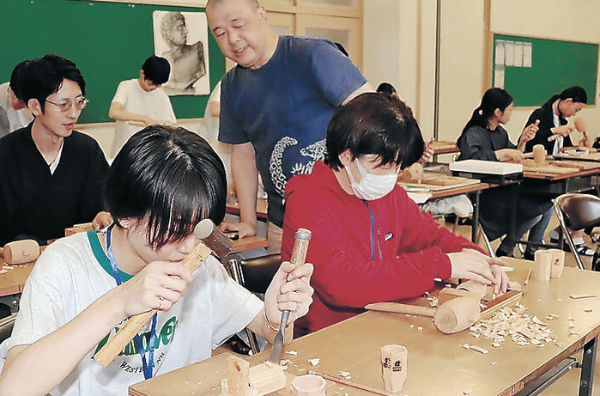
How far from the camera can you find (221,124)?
2901 millimetres

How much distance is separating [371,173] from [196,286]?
611 millimetres

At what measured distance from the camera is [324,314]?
212 centimetres

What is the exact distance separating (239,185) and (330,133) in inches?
38.6

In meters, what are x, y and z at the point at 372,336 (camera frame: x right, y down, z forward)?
(0.17, 0.33, 1.73)

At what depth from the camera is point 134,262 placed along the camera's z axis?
1.47 m

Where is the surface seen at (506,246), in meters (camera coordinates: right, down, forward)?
(1.54, 0.36, 5.48)

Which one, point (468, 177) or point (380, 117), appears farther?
point (468, 177)

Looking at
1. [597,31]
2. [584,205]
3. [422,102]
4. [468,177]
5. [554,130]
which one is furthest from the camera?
[597,31]

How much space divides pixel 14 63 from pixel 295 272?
4743mm

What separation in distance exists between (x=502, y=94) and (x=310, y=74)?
3.33 m

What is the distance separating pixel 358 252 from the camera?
2150 mm

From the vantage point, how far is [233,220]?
396 cm

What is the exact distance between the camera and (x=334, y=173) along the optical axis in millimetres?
2143

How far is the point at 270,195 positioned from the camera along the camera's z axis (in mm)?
2832

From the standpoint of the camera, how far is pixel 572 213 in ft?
11.8

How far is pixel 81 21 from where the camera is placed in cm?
583

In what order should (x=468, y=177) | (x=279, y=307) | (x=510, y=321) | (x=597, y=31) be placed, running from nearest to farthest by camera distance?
(x=279, y=307) → (x=510, y=321) → (x=468, y=177) → (x=597, y=31)

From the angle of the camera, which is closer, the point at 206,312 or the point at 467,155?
the point at 206,312

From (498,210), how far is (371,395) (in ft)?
14.2

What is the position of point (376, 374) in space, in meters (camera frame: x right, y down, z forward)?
(0.16, 0.36, 1.48)

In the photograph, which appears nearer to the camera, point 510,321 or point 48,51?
point 510,321

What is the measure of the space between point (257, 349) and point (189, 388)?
0.71 metres
